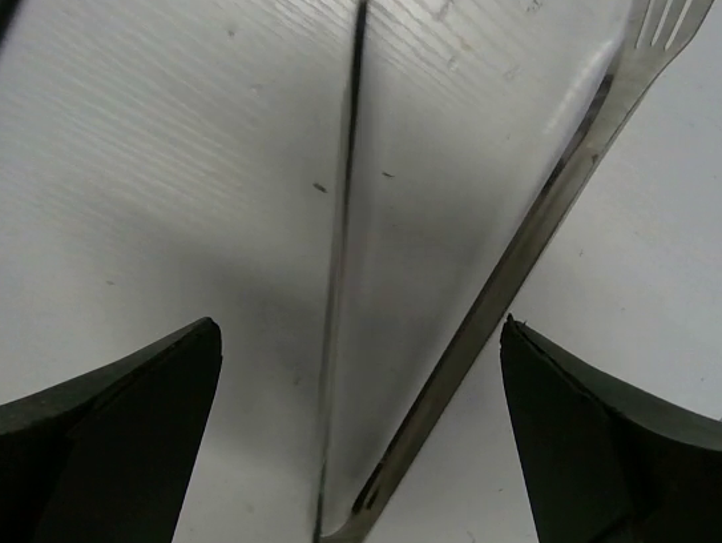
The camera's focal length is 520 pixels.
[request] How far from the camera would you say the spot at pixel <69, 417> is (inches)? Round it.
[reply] 3 in.
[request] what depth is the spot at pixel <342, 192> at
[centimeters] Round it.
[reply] 17 cm.
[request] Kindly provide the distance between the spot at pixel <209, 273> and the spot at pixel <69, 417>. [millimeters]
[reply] 100 mm.
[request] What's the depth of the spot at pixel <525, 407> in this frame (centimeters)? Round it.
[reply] 12 cm.
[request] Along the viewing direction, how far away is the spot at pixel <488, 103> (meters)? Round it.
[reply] 0.16 m.
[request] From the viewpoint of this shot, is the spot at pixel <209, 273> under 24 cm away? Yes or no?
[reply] Yes.
